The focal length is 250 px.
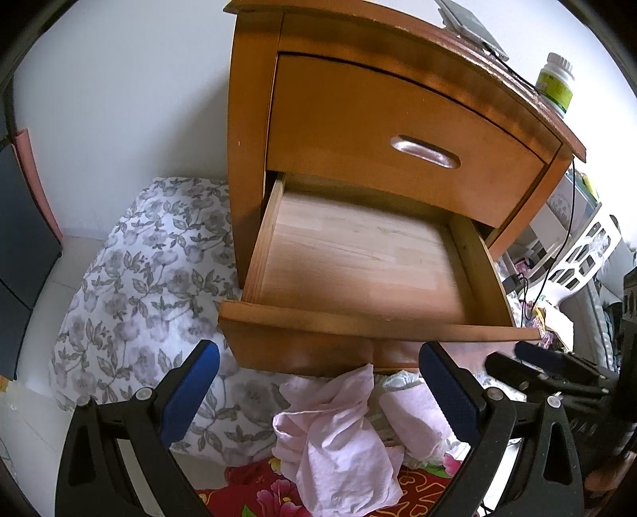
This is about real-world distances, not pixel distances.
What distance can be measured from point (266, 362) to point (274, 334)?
8.2cm

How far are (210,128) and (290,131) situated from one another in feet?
1.605

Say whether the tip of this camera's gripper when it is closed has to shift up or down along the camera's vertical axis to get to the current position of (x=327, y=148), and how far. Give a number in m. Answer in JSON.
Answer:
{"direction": "up", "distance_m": 0.179}

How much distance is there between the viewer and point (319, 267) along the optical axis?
334mm

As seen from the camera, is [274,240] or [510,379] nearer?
[510,379]

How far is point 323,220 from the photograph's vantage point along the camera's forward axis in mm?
392

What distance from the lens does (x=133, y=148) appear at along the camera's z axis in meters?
0.570

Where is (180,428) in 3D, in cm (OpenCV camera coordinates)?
(-5.1, 5.7, 6.6)

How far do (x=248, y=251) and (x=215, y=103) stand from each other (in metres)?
0.463

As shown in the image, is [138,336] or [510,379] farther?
[138,336]

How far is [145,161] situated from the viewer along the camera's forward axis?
24.25 inches

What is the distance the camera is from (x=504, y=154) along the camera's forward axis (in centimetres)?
22.2

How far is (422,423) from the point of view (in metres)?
0.203

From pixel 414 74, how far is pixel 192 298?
1.680 feet

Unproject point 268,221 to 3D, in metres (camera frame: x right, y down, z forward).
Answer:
(-0.058, -0.062, 0.281)

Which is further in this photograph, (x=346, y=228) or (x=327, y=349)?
(x=346, y=228)

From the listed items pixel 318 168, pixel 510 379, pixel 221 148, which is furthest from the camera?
pixel 221 148

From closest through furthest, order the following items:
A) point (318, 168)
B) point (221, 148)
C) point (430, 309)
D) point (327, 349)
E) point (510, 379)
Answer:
1. point (510, 379)
2. point (327, 349)
3. point (318, 168)
4. point (430, 309)
5. point (221, 148)

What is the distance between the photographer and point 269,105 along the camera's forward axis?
20.9cm

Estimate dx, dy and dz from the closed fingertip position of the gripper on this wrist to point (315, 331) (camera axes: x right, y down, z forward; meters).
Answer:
(-0.002, 0.009, 0.047)

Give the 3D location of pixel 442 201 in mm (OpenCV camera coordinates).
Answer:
(176, -101, 303)

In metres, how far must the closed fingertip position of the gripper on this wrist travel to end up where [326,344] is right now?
0.071

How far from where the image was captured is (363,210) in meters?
0.428

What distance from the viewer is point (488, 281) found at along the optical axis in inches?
12.89

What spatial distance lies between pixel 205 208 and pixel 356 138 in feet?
1.626

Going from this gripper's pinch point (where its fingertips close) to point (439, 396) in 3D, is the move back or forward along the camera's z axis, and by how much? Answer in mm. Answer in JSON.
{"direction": "back", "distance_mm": 45}

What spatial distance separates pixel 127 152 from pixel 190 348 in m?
0.727
